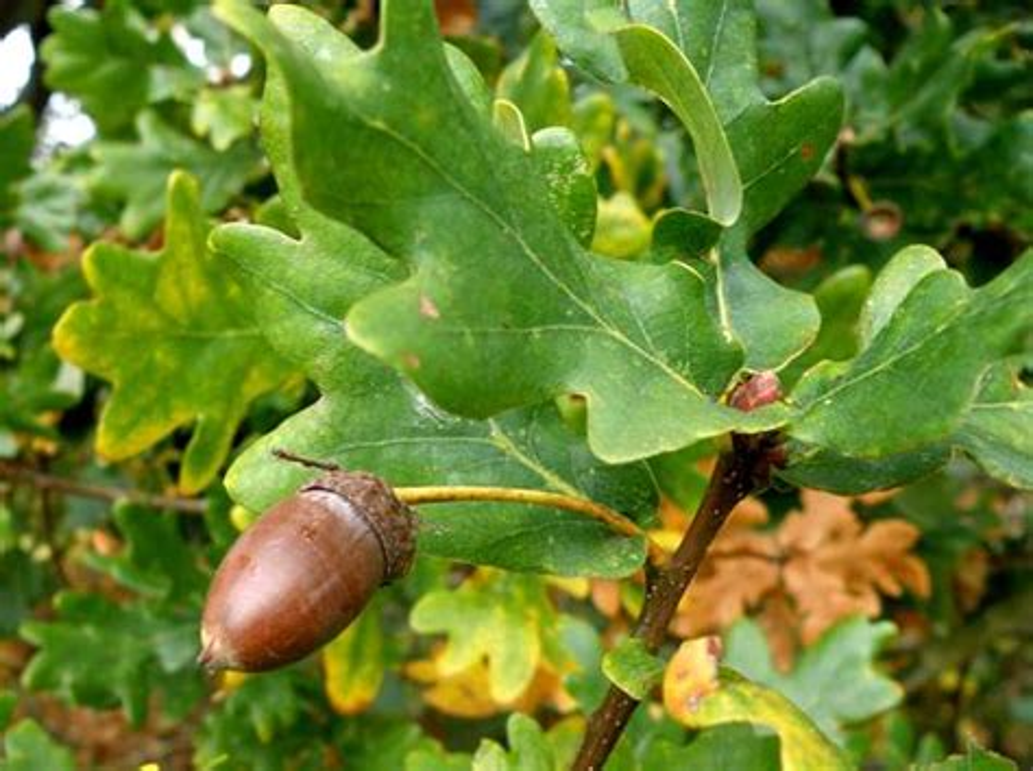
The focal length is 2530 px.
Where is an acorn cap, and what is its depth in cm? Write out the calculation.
Location: (375, 515)
Endpoints: (338, 471), (412, 558)
Span in pixels = √((412 − 338)² + (558 − 471)²) = 114 px
Actual span ≈ 1.3 cm
Distance = focal length × actual span / span in pixels = 2530 × 1.3 / 114 = 28.9 cm
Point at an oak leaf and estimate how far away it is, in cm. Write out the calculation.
Location: (800, 571)
Endpoints: (687, 593), (912, 549)
Span in pixels = √((912 − 687)² + (593 − 549)²) = 229 px
Actual span ≈ 4.5 cm
Distance = focal length × actual span / span in pixels = 2530 × 4.5 / 229 = 49.7 cm
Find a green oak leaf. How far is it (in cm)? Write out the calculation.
Location: (168, 343)
Endpoints: (173, 175), (195, 491)
Span in pixels = √((195 − 173)² + (491 − 175)²) = 317 px
Actual span ≈ 4.9 cm
Distance = focal length × actual span / span in pixels = 2530 × 4.9 / 317 = 39.1 cm
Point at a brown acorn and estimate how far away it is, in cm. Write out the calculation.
Location: (306, 571)
Endpoints: (201, 663), (393, 495)
Span in pixels = √((393 − 201)² + (663 − 495)²) = 255 px
Actual span ≈ 2.9 cm
Distance = focal length × actual span / span in pixels = 2530 × 2.9 / 255 = 28.8 cm
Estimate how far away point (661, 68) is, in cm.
29.3
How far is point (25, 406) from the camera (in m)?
0.46
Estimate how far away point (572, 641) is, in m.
0.43
